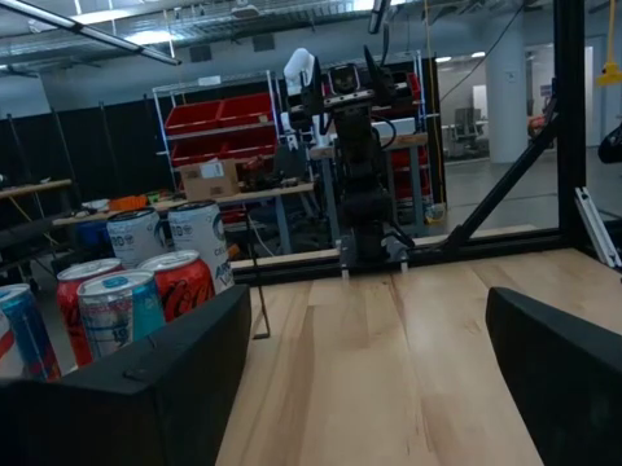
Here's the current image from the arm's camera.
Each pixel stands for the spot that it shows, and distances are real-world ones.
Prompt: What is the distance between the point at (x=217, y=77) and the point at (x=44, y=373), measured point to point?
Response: ~5.17 meters

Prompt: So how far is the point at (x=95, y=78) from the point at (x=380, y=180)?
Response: ~5.27 meters

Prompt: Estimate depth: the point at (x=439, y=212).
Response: ~3.67 meters

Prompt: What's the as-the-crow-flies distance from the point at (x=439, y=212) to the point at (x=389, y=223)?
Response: ~3.08 meters

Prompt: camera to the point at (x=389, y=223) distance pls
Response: ~0.77 meters

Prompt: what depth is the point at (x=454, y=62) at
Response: ~4.89 meters

